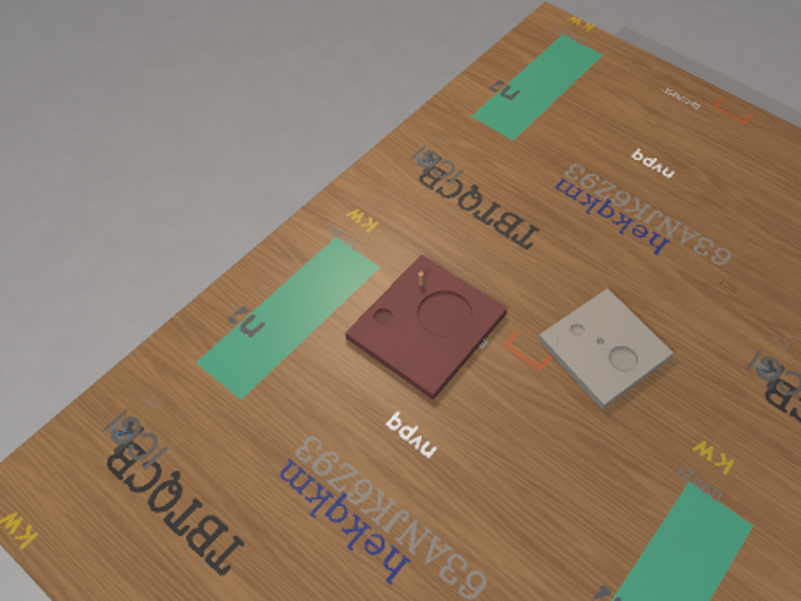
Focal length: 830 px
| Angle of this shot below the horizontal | 57° |
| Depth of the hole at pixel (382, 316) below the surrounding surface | 0.3 cm |
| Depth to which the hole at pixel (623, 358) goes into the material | 0.4 cm |
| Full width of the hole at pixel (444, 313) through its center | 4.8 cm |
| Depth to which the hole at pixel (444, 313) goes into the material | 0.4 cm |
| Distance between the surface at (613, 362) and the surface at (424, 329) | 16.6 cm |
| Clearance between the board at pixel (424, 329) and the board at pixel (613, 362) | 3.7 cm |
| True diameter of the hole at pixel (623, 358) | 2.5 cm |
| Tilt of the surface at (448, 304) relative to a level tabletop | 1° |
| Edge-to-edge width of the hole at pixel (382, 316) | 1.6 cm |
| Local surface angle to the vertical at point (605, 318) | 90° |
